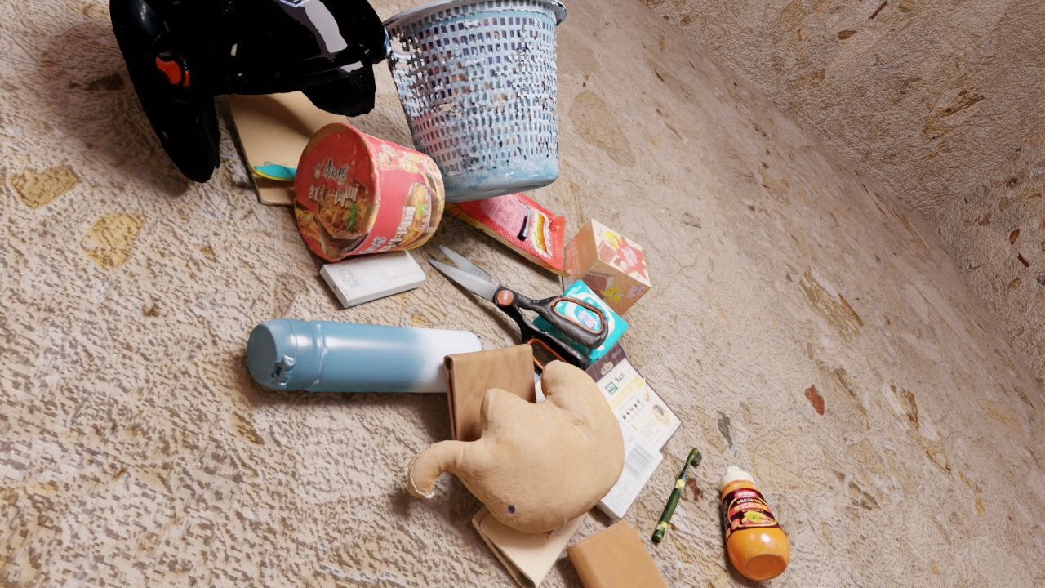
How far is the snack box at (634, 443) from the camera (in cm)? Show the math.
Opposite edges: (535, 378), (648, 480)
True size across the view ≈ 15.9 cm
Size in pixels = √((648 − 535)² + (480 − 378)²) = 152 px
Focal length ≈ 750 px
Depth = focal length × true size / size in pixels = 750 × 15.9 / 152 = 78.5 cm
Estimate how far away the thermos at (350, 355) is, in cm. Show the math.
Opposite edges: (246, 346), (482, 349)
True size across the view ≈ 21.6 cm
Size in pixels = √((482 − 246)² + (349 − 346)²) = 236 px
Depth = focal length × true size / size in pixels = 750 × 21.6 / 236 = 68.6 cm
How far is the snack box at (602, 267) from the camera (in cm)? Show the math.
Opposite edges: (570, 240), (646, 292)
True size across the view ≈ 12.9 cm
Size in pixels = √((646 − 570)² + (292 − 240)²) = 92 px
Depth = focal length × true size / size in pixels = 750 × 12.9 / 92 = 105.2 cm
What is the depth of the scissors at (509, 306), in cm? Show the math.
Opposite edges: (429, 261), (609, 330)
True size across the view ≈ 22.4 cm
Size in pixels = √((609 − 429)² + (330 − 261)²) = 193 px
Depth = focal length × true size / size in pixels = 750 × 22.4 / 193 = 87.0 cm
